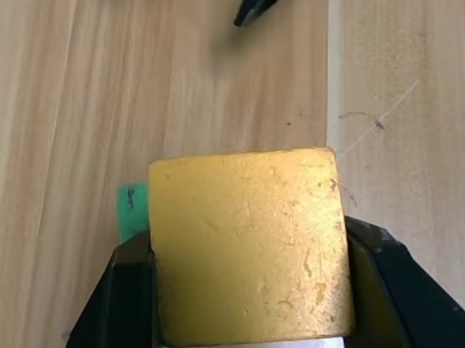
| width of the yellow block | 0.039 metres |
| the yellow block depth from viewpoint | 0.110 metres |
